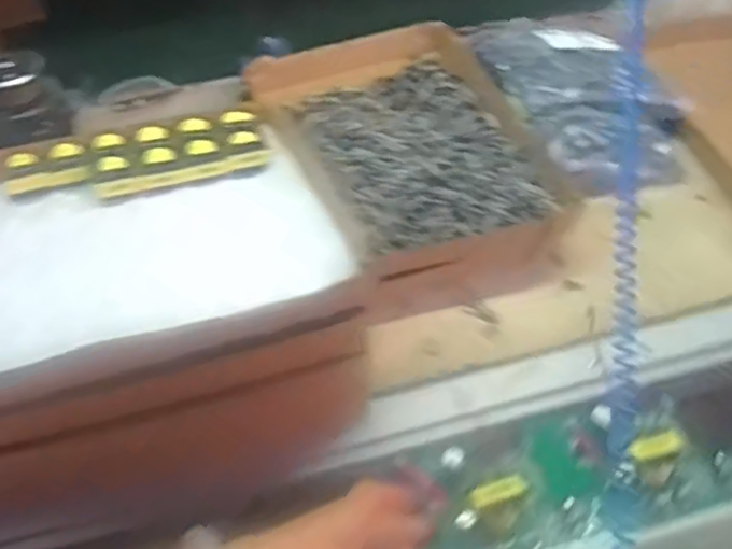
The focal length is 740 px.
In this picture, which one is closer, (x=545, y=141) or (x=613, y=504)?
(x=613, y=504)

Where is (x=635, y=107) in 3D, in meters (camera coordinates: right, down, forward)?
(0.256, -0.161, 0.739)

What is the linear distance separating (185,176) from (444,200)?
23.0 centimetres

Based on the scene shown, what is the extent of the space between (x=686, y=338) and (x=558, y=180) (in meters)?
0.190

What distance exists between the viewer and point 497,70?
77.8 centimetres

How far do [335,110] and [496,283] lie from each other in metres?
0.243

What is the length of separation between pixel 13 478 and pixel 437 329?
0.349m

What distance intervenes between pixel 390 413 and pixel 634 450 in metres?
0.166

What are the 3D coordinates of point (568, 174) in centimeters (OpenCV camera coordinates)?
(18.8, -9.4, 71.7)

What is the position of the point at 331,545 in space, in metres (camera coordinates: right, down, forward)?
(-0.020, 0.148, 0.405)

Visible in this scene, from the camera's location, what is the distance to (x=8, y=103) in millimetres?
625

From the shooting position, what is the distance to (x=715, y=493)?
516 millimetres

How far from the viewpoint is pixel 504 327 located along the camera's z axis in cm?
64.5

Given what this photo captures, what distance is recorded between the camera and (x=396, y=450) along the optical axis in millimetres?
530

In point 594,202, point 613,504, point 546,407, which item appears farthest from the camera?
point 594,202

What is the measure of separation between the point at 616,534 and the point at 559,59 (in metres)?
0.473

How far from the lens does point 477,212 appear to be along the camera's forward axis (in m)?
0.653

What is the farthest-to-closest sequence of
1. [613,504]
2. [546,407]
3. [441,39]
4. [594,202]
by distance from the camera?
[441,39]
[594,202]
[546,407]
[613,504]

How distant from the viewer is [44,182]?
548 mm

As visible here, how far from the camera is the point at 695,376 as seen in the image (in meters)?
0.587

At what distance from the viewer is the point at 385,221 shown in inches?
25.56

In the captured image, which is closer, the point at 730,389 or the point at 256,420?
the point at 256,420

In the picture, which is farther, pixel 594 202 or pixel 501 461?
pixel 594 202
